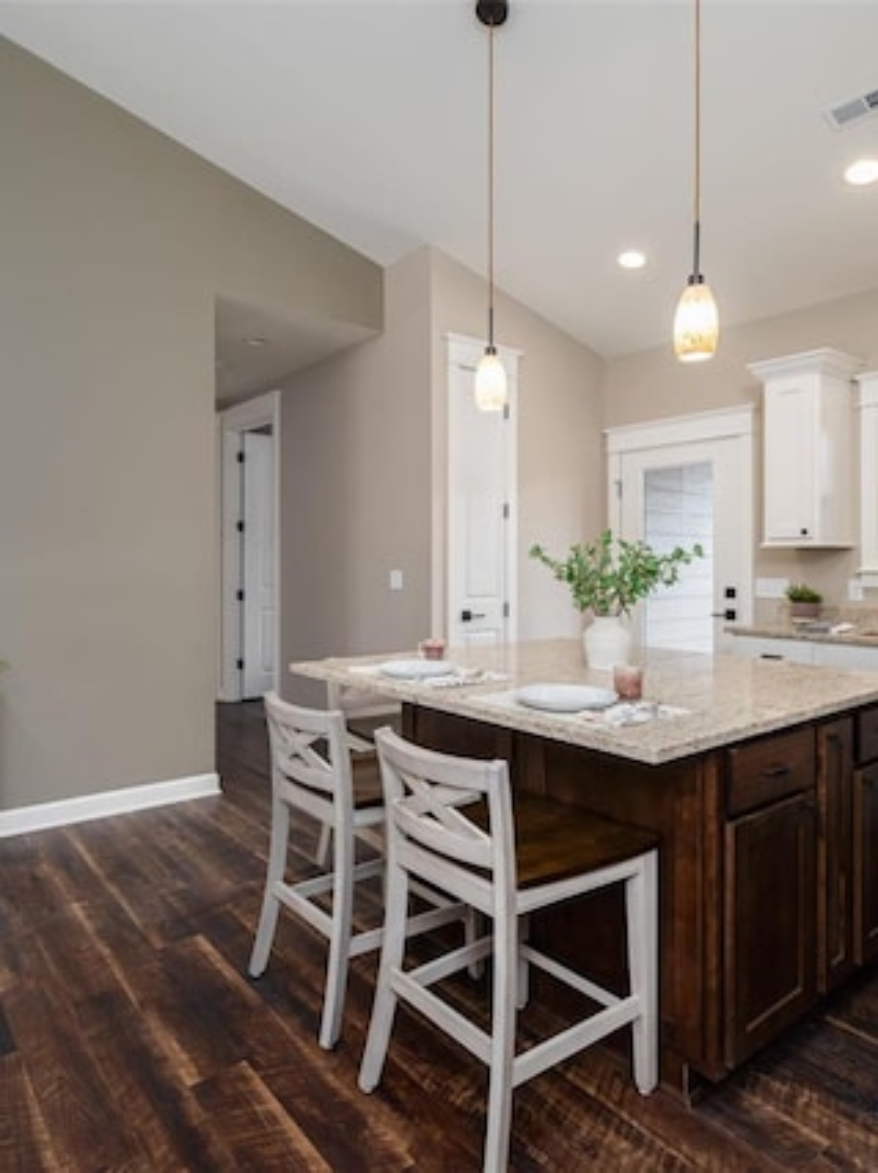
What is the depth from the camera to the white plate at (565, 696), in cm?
197.1
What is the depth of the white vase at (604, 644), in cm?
251.8
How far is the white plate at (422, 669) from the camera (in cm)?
250.2
